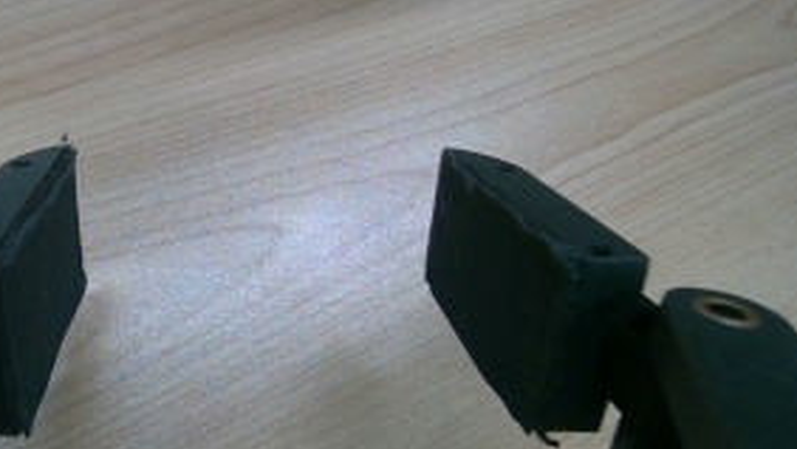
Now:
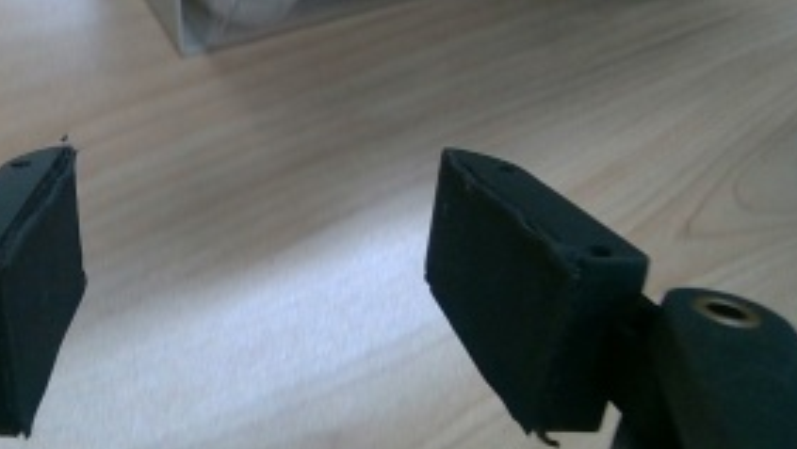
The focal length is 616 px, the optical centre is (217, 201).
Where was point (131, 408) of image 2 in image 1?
[204, 136]
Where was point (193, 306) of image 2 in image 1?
[267, 49]
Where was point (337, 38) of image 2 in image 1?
out of view
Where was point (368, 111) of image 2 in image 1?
out of view
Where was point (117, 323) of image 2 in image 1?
[184, 59]
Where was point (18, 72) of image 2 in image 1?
out of view
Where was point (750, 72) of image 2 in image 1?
out of view
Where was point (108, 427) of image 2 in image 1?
[180, 152]
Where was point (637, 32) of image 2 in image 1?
out of view
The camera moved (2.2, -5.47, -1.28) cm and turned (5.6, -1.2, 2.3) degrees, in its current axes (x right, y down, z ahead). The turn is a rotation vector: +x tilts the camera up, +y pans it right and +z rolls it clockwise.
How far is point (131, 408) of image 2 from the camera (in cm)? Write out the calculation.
In image 1: (204, 136)
Lens distortion: small
With the camera's turn undone = (204, 136) rotated by (-5.6, 1.2, -2.3) degrees = (216, 197)
Shift in y = 197 − 408 = -211 px
Pixels from centre = 197 − 201 = -4 px
Depth = (focal length × move down − pixels from centre × move ahead) ÷ shift = (616 × (-5.47) − (-4) × (-1.28)) ÷ (-211) = (-3369.52 − 5.12) ÷ (-211) = -3374.64 ÷ (-211) = 16.0 cm
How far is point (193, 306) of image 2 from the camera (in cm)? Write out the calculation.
In image 1: (267, 49)
Lens distortion: small
With the camera's turn undone = (267, 49) rotated by (-5.6, 1.2, -2.3) degrees = (274, 109)
Shift in y = 109 − 306 = -197 px
Pixels from centre = 109 − 201 = -92 px
Depth = (focal length × move down − pixels from centre × move ahead) ÷ shift = (616 × (-5.47) − (-92) × (-1.28)) ÷ (-197) = (-3369.52 − 117.76) ÷ (-197) = -3487.28 ÷ (-197) = 17.7 cm
